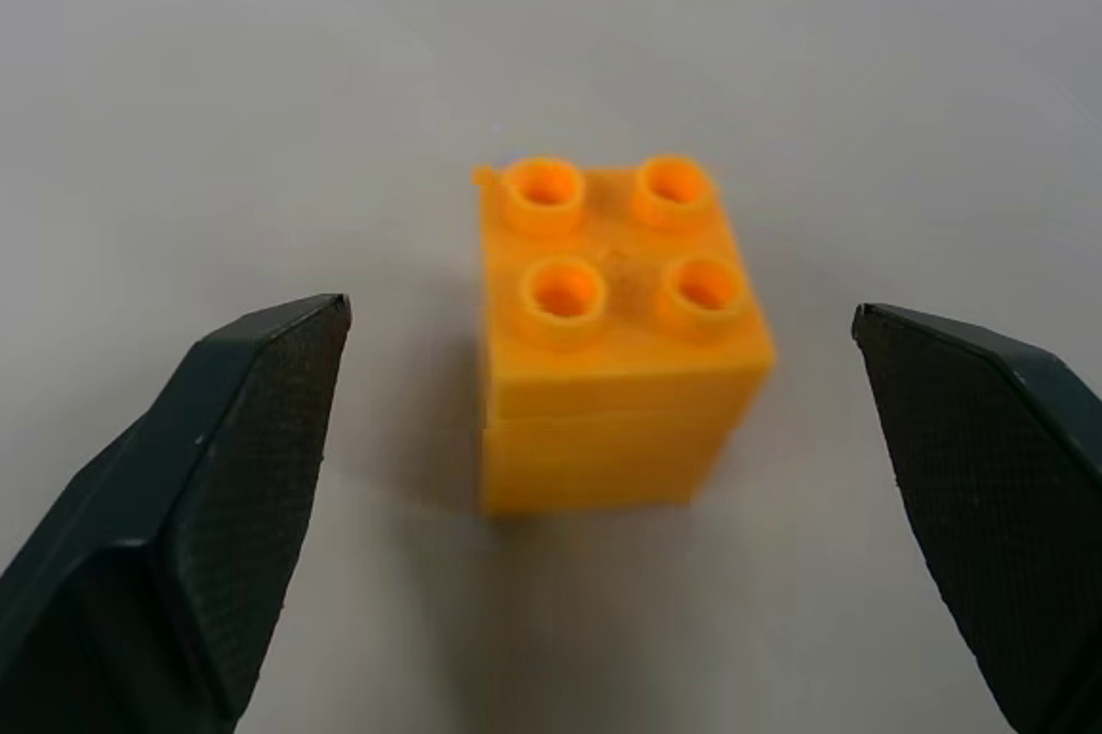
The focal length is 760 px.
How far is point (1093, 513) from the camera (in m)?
0.060
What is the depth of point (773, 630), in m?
0.099
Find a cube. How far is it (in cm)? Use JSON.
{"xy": [614, 323], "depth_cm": 9.2}
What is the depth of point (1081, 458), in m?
0.062
